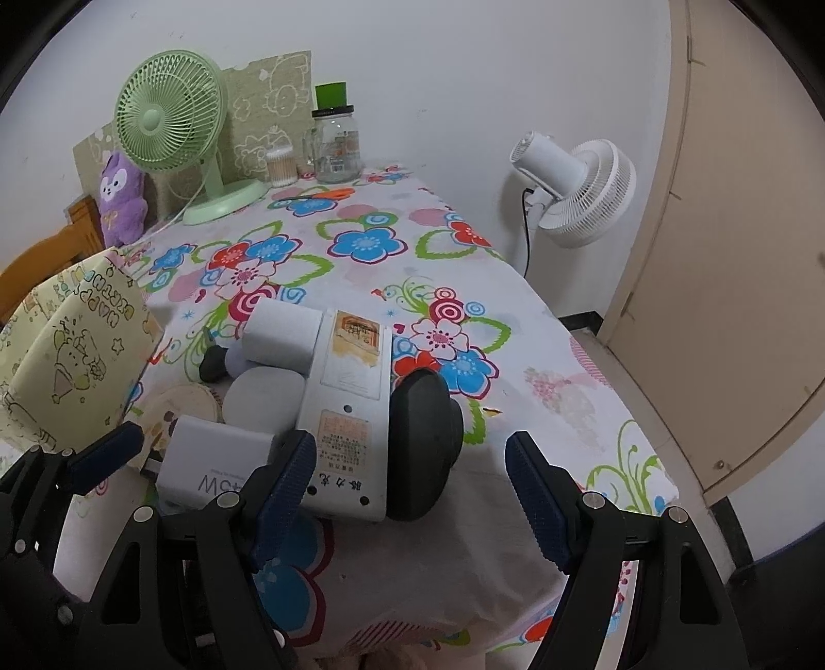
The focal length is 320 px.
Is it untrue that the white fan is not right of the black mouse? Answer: yes
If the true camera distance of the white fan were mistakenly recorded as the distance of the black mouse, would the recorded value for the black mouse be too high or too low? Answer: too high
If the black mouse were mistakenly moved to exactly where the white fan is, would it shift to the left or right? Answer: right
